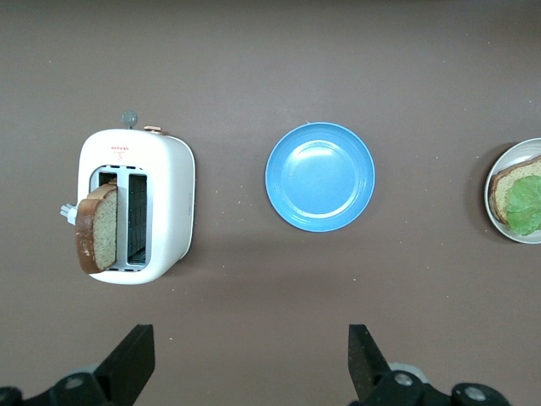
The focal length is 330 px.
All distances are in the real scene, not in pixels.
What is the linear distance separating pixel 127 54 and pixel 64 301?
48.4cm

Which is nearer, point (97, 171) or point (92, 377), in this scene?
point (92, 377)

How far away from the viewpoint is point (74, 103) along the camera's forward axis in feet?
1.972

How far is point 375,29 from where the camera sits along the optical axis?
595 millimetres

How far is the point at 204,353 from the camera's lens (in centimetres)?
65.5

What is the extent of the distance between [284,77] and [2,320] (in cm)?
71.6

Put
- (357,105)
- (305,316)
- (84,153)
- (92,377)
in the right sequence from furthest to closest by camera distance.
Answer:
(305,316) > (357,105) > (84,153) > (92,377)

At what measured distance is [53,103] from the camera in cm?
60.1

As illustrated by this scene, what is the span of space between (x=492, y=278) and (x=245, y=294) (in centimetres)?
49.2

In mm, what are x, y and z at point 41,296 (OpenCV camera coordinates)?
(-445, 182, 638)

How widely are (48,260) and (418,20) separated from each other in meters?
0.823

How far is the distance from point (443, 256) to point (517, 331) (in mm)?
227

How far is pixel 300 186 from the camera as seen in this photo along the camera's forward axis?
61.5cm

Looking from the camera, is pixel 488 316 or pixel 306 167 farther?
pixel 488 316

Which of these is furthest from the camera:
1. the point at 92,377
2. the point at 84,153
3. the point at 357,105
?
the point at 357,105

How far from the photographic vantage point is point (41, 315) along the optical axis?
2.107 ft

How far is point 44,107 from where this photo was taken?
601mm

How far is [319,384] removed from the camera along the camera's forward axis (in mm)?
664

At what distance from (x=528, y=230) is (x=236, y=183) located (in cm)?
54.0

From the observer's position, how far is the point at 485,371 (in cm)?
66.6

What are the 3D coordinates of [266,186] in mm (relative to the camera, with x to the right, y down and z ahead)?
(-7, -30, 595)

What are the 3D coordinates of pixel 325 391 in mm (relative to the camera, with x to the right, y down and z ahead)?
(113, 387, 666)

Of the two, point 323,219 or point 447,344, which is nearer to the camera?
point 323,219
